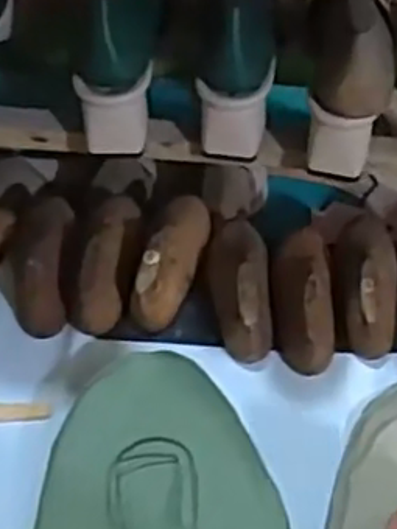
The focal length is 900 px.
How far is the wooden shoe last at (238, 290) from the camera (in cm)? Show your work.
Endpoints: (234, 218), (243, 363)
Actual size ≈ 12.0 cm
Size in pixels = √((243 - 234)² + (363 - 218)²) = 145 px
Depth = focal length × actual size / size in pixels = 900 × 12.0 / 145 = 74.5 cm
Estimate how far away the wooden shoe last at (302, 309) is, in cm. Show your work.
Endpoints: (297, 229), (309, 375)
Actual size ≈ 12.1 cm
Size in pixels = √((309 - 297)² + (375 - 229)²) = 146 px
Depth = focal length × actual size / size in pixels = 900 × 12.1 / 146 = 74.6 cm
